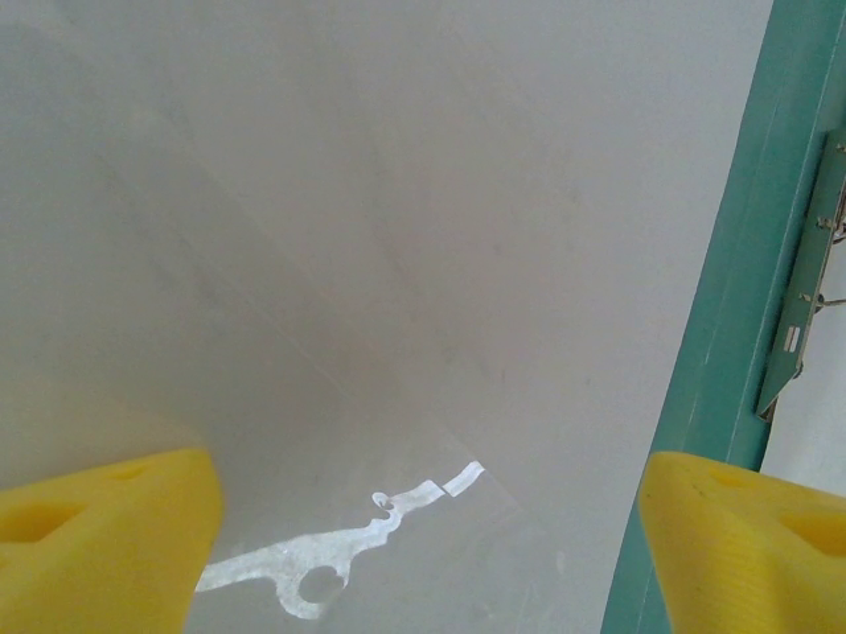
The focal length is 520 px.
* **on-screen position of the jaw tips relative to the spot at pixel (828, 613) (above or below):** Above.
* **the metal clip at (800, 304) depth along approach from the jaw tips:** 0.08 meters.
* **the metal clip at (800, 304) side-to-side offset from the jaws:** Right by 0.12 meters.
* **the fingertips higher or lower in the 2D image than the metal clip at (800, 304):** Lower.
